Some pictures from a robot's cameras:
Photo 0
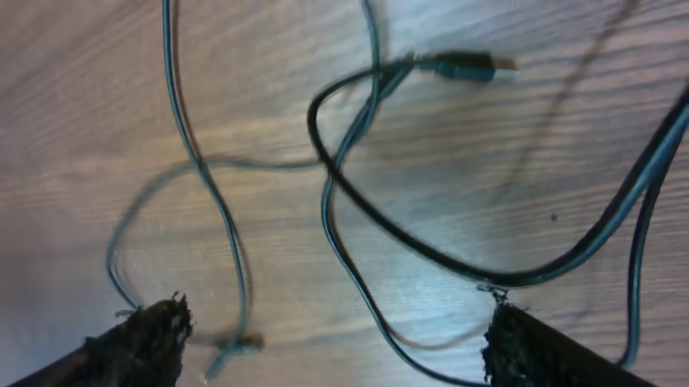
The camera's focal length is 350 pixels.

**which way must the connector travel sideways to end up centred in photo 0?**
left

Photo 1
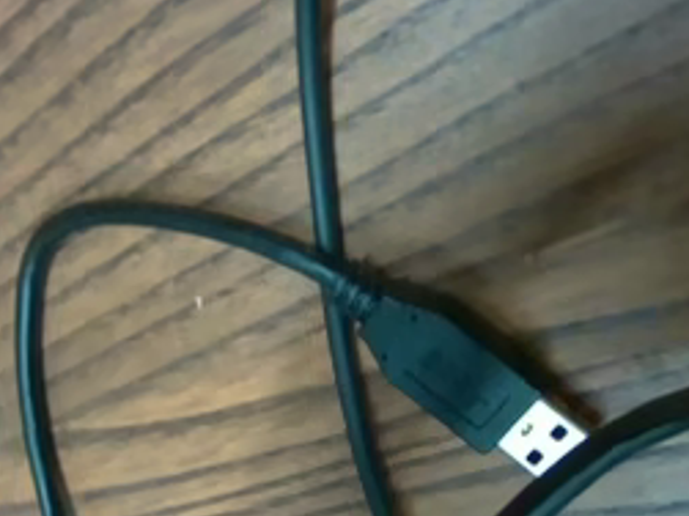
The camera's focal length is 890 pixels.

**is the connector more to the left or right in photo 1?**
right

